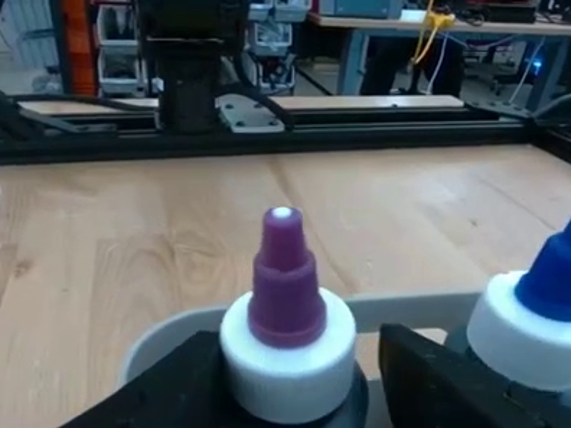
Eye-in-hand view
left/right shift for the blue-tipped bottle at (547, 313)	5.2 cm to the right
forward end effector travel left to the tray at (162, 339)	0.8 cm
Vertical direction from the tool axis to the purple-tipped bottle at (286, 335) in wrist view	up
